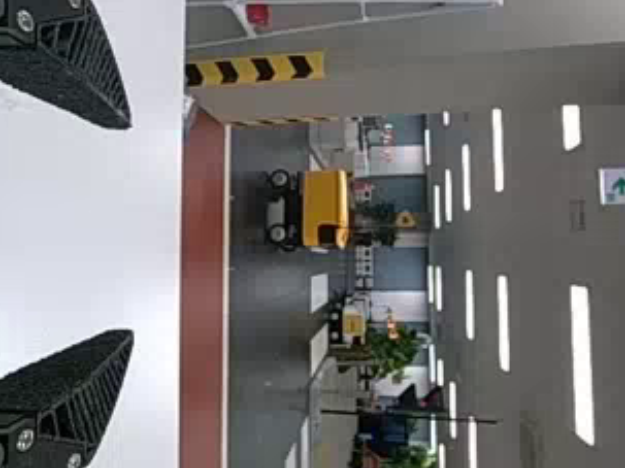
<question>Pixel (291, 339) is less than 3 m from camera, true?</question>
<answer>no</answer>
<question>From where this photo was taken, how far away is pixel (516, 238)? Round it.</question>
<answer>roughly 5.5 m</answer>
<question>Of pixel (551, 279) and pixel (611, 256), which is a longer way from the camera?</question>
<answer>pixel (551, 279)</answer>
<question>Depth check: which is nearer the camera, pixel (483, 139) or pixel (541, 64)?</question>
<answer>pixel (541, 64)</answer>
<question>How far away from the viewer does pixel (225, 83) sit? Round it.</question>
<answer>roughly 2.3 m</answer>
